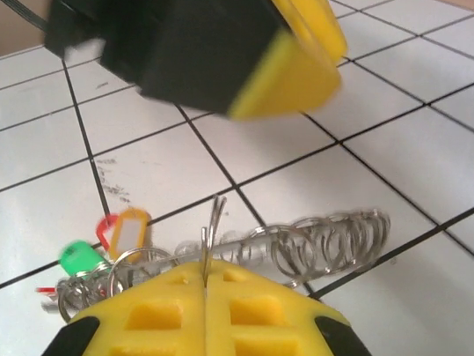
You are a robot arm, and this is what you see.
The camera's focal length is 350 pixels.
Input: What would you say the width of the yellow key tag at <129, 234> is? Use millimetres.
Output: 25 millimetres
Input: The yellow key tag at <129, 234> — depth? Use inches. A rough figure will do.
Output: 10 inches
